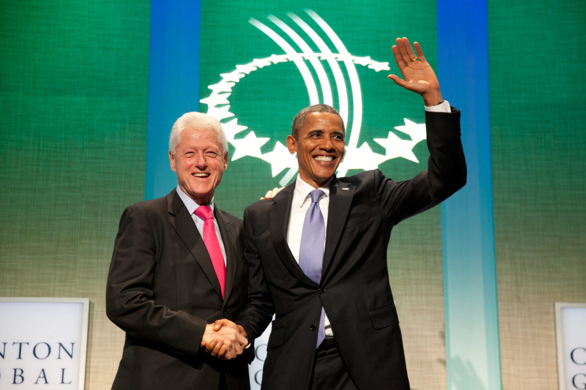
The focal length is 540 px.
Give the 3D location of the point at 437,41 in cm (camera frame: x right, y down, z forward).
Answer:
(94, -100, 353)

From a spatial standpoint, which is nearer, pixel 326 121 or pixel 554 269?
pixel 326 121

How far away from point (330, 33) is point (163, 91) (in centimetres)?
114

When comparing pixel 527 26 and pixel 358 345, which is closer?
pixel 358 345

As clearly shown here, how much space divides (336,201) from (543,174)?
2050 millimetres

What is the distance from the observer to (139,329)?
1.82m

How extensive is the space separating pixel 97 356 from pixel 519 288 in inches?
102

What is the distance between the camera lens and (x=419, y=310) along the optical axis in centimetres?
327

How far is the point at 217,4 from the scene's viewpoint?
3.56 m

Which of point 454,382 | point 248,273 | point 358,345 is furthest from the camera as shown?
point 454,382

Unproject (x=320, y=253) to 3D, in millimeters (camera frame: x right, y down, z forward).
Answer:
(97, 208, 1921)

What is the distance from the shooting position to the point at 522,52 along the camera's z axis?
11.6 ft

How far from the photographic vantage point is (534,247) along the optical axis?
3375 mm

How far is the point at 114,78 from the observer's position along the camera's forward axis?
3479 mm

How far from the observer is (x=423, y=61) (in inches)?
77.5

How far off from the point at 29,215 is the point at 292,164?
168cm

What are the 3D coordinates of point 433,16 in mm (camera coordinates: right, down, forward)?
(923, -1170, 3557)

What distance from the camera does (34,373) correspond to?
319 cm

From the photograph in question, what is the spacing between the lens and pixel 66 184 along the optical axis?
3412 millimetres

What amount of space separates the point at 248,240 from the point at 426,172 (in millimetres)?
730

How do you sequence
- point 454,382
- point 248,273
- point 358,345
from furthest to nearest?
point 454,382
point 248,273
point 358,345

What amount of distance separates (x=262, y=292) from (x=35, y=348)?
1891 mm

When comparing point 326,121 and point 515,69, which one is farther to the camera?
point 515,69
